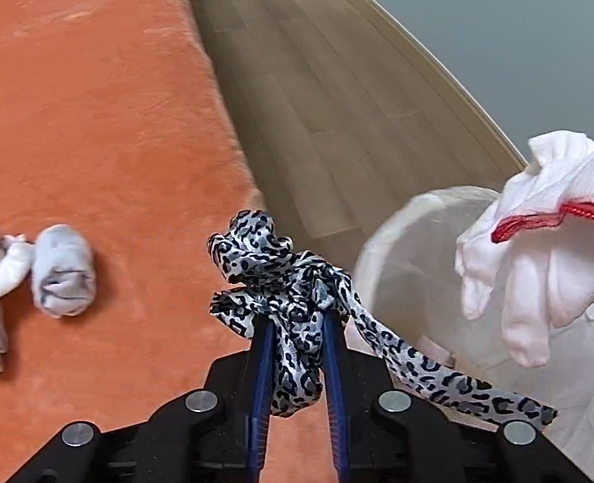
Question: what's the real distance the orange plush bed at (18,131) to point (445,182)
[1] 169.2 cm
[2] 300.2 cm
[3] 95.4 cm
[4] 53.8 cm
Answer: 3

Question: Determine whether the orange plush bed at (18,131) is located at a distance greater than 50 cm from the camera.
[1] No
[2] Yes
Answer: 1

Question: In this image, is point (539,468) over 3.9 cm away from the camera?
[1] No
[2] Yes
Answer: 2

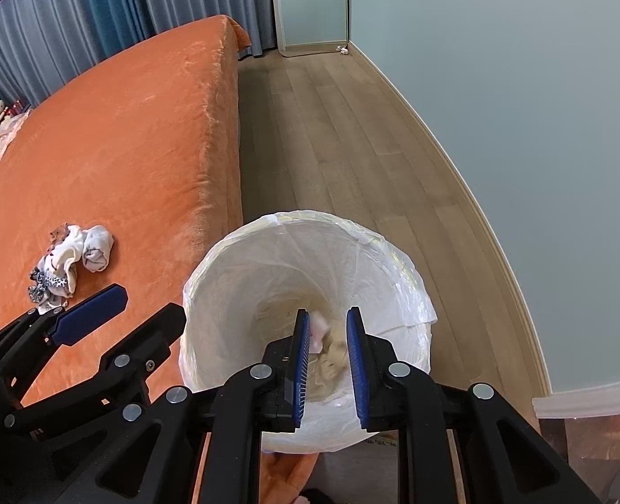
Question: what's the real distance point (139,246) to the white bag at (395,271)
[1] 34.8 cm
[2] 14.5 cm
[3] 22.5 cm
[4] 53.9 cm
Answer: 1

Question: Determine whether the beige knotted cloth at (331,363) is located at a distance greater than 19 cm from the camera.
[1] No
[2] Yes
Answer: 2

Question: In this image, is the white bag at (395,271) over 60 cm away from the camera?
[1] Yes
[2] No
Answer: 2

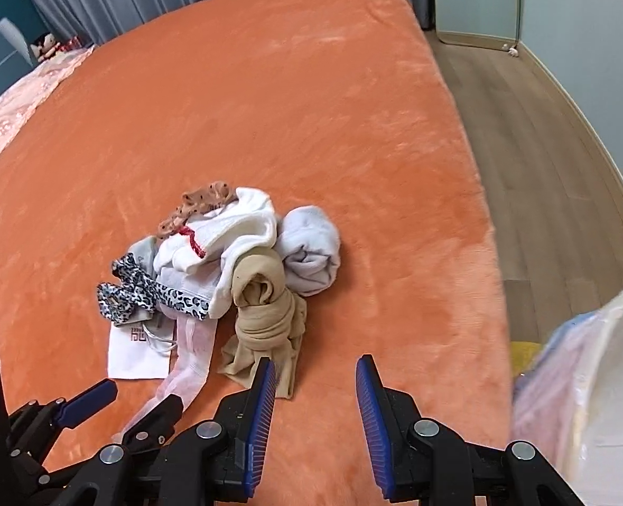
Question: what's the real distance the orange plush bedspread at (301,106) to point (398,22)
[1] 198.5 cm
[2] 36.3 cm
[3] 63.9 cm
[4] 112.6 cm
Answer: 2

Question: Determine whether the orange plush bedspread at (301,106) is located at a distance greater than 97 cm from the camera.
[1] No
[2] Yes
Answer: 1

Question: In this image, is point (172,207) over 80 cm away from the camera?
[1] Yes
[2] No
Answer: 2

